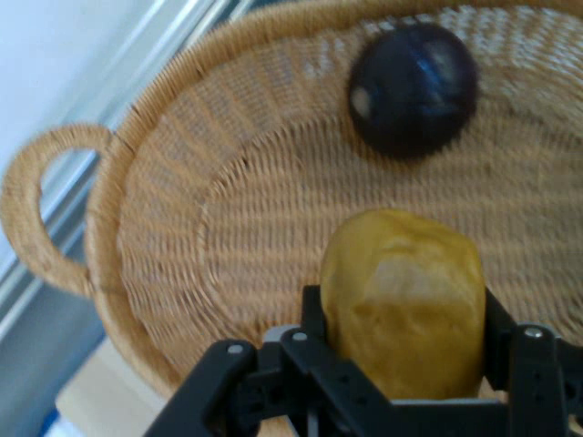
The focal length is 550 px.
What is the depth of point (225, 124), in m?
0.391
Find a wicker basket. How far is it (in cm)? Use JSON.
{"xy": [182, 228], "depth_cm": 38.3}
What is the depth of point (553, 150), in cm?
35.4
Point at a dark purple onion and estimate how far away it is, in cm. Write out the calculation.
Position in the image: (414, 88)
Edge pixels: (376, 38), (448, 142)
Span in the image = sqrt((448 - 376)^2 + (142 - 38)^2) = 126 px
Physical span ≈ 7.7 cm
Depth = focal length * physical span / span in the image = 550 * 7.7 / 126 = 33.6 cm
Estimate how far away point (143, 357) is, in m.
0.308
